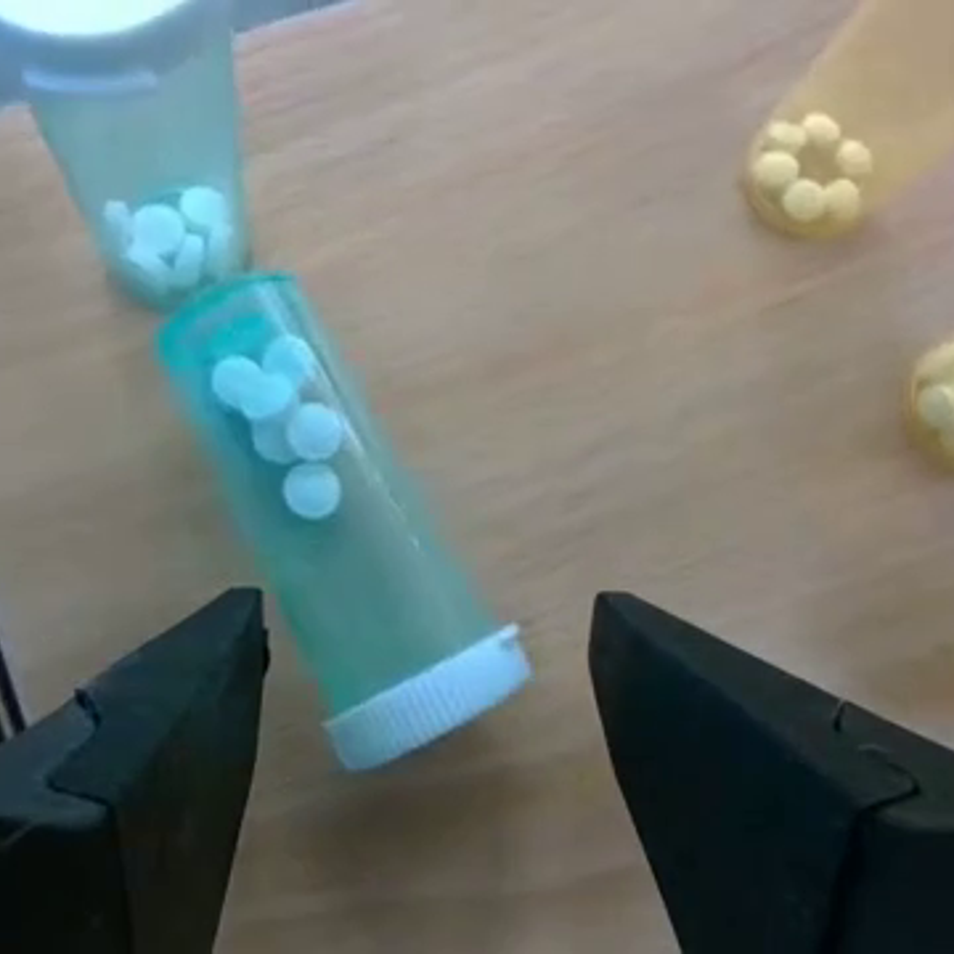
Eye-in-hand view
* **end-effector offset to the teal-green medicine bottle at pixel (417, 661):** 0.2 inches left / 0.0 inches down / 0.2 inches back
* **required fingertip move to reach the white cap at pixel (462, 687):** 0.0 inches right / 0.0 inches down / 0.4 inches back
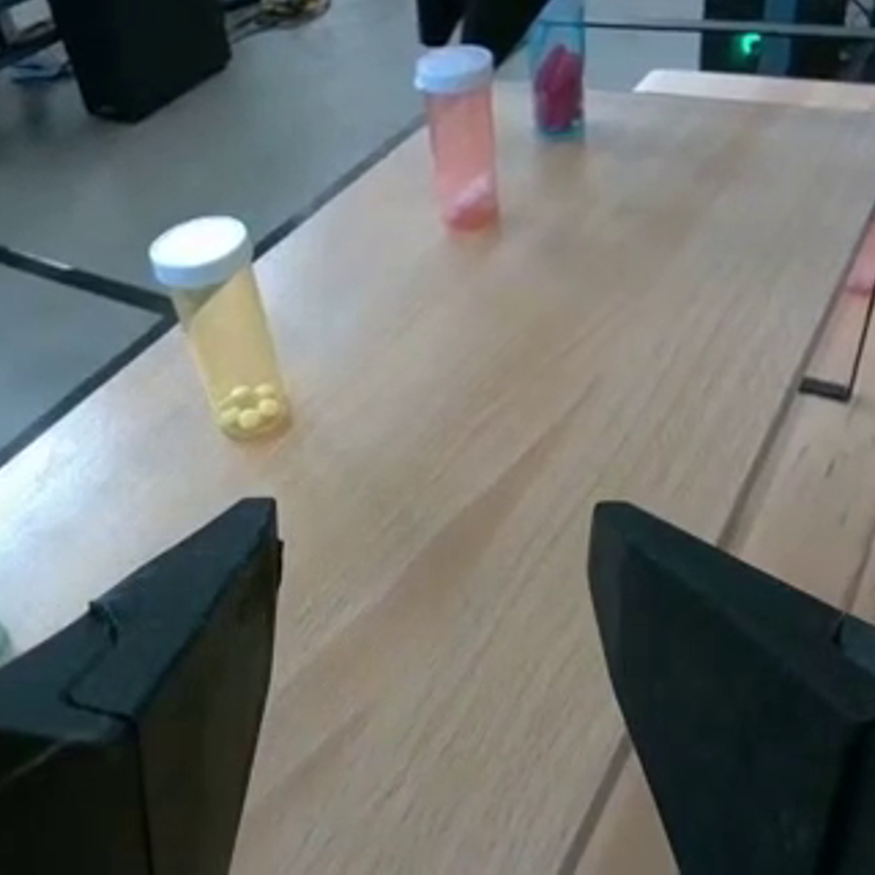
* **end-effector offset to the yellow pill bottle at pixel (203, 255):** 2.1 inches left / 0.4 inches up / 5.1 inches forward
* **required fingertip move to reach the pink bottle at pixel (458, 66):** 0.8 inches right / 2.2 inches up / 9.1 inches forward
